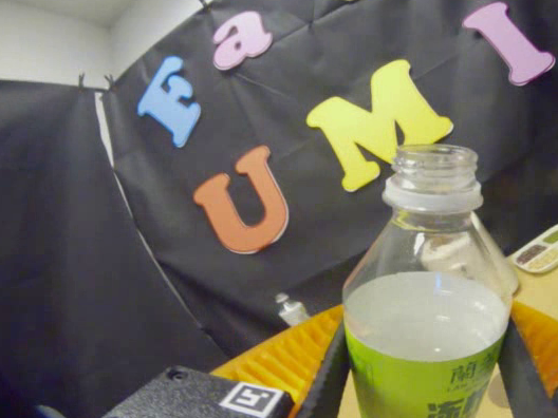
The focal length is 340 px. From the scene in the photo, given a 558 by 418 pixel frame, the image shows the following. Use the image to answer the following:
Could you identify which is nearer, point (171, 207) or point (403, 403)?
point (403, 403)

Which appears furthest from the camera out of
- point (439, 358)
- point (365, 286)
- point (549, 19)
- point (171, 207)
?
point (171, 207)

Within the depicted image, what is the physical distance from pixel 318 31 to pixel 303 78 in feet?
0.616

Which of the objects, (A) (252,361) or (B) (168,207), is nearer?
(A) (252,361)

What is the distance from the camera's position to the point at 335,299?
898mm

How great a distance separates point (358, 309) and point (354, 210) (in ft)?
2.546

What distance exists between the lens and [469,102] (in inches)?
28.10

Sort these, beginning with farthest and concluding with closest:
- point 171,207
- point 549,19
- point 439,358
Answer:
point 171,207, point 549,19, point 439,358

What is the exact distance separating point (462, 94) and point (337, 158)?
384mm

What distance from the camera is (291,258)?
948 mm

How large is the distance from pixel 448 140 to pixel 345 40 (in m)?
0.468

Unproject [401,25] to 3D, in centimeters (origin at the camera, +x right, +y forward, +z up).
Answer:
(30.5, 80.1, 60.5)

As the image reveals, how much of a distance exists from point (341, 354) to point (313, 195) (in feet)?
2.663

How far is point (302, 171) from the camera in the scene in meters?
0.936

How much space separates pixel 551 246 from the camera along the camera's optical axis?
1.588 feet

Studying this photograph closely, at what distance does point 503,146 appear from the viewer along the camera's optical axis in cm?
67.7

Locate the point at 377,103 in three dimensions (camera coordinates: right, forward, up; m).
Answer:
(0.250, 0.835, 0.319)

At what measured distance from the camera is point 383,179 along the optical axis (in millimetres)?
837

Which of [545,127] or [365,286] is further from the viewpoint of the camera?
[545,127]

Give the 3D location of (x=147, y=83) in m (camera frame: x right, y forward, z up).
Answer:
(-0.593, 1.233, 0.522)

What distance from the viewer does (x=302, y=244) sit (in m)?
0.934

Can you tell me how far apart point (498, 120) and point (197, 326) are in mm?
1108

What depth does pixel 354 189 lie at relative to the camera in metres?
0.872
